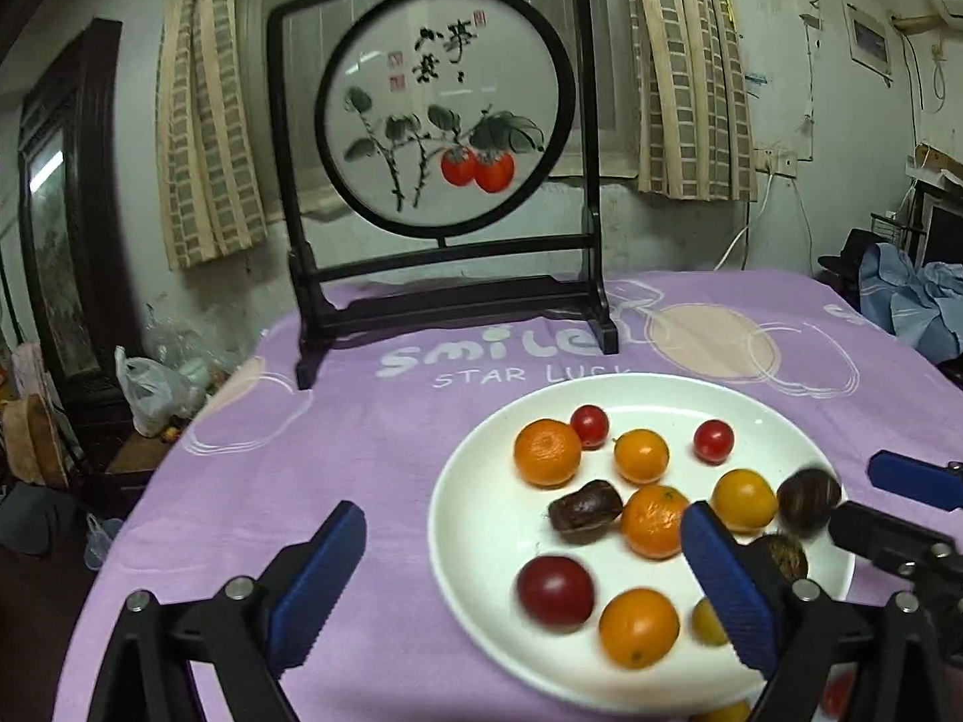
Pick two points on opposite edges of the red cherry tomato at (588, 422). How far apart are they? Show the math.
Actual size ≈ 3.1 cm
Endpoints: (580, 407), (602, 444)
Apparent size = √((602 − 580)² + (444 − 407)²) = 43 px
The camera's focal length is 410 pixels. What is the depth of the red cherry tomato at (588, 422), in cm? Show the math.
Distance from the camera = focal length × actual size / apparent size = 410 × 3.1 / 43 = 29.6 cm
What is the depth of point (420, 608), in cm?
19.7
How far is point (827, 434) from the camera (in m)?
0.284
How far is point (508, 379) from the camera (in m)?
0.375
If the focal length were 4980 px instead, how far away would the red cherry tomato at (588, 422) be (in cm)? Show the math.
Distance from the camera = focal length × actual size / apparent size = 4980 × 3.1 / 43 = 359.0 cm
